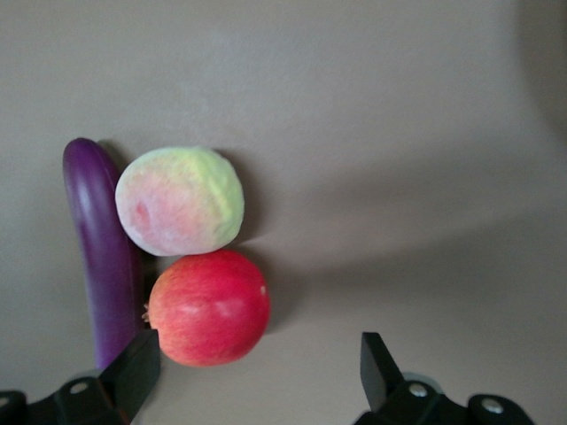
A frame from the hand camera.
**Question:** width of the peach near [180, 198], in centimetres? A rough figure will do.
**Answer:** 8

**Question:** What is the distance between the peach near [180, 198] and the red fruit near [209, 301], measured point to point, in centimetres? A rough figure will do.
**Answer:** 6

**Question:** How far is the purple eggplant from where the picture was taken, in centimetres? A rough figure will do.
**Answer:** 24

